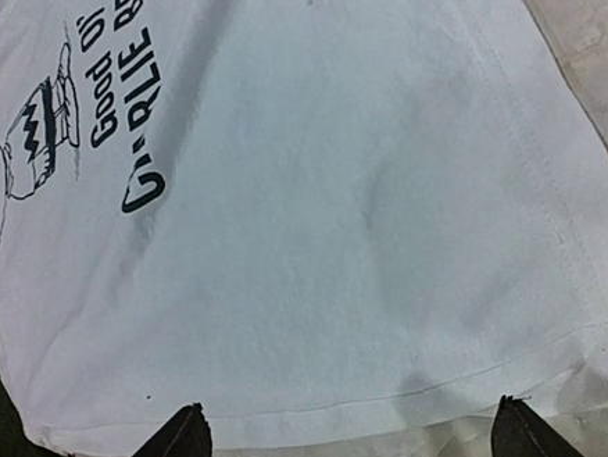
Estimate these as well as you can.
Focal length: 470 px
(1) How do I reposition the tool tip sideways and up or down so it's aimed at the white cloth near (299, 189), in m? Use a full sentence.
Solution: For a straight-on approach to the white cloth, shift the end effector 0.020 m left and 0.007 m up.
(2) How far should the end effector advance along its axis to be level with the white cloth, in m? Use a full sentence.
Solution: Along the gripper's pointing direction, the white cloth lies ahead of the fingertips by 0.109 m.
